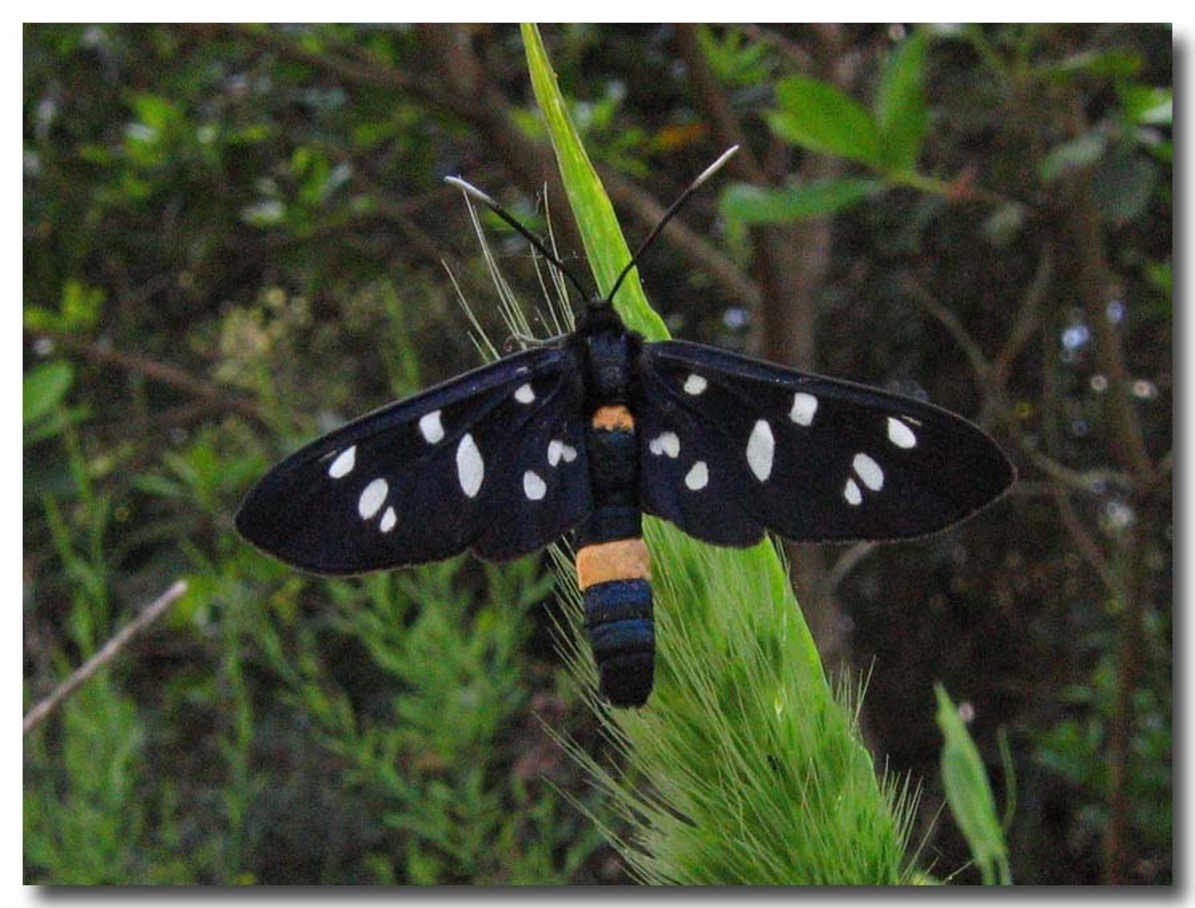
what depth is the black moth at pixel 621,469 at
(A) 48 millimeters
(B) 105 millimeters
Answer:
B
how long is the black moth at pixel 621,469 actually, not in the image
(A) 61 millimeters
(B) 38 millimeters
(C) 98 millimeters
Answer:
B
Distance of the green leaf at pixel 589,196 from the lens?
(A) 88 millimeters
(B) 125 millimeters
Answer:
A
